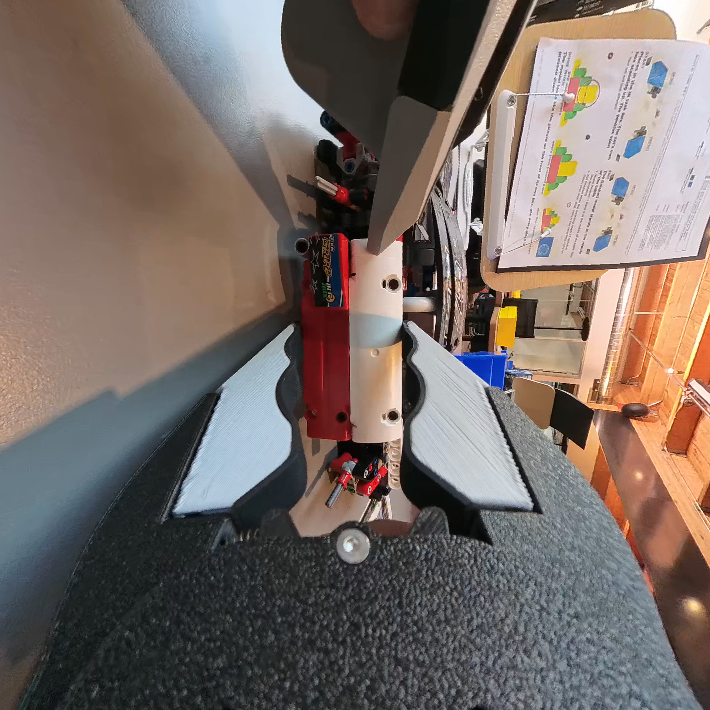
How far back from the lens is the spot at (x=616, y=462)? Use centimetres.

486.4 cm

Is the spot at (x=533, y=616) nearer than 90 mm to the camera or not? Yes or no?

yes

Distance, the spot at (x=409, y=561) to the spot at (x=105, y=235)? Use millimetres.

106 mm

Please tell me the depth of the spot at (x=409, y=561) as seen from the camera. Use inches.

1.9 in

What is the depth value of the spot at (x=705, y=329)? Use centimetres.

419.2 cm

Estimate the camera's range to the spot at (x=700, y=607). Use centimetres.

308.0 cm

